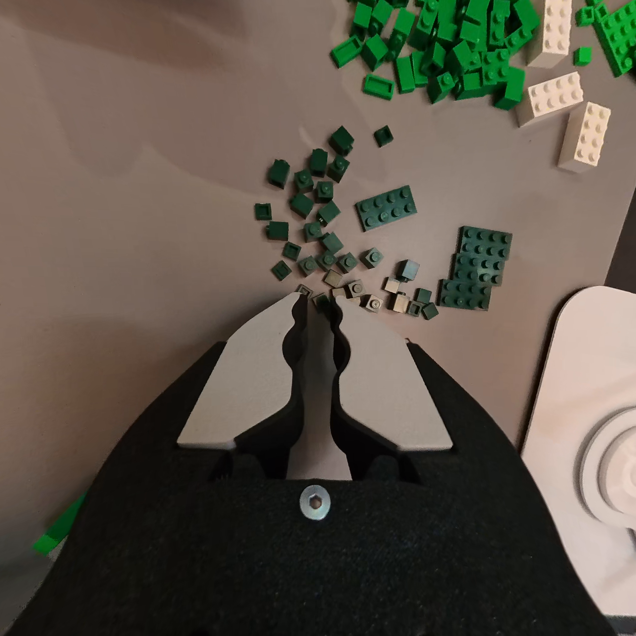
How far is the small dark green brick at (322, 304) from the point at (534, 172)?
~151 mm.
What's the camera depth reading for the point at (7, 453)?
~135 mm.
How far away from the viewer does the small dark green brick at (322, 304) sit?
~150 mm.
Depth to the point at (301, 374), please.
~153 mm.
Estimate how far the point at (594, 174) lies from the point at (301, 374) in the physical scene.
~219 mm.
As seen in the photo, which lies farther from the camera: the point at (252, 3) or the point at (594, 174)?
The point at (594, 174).
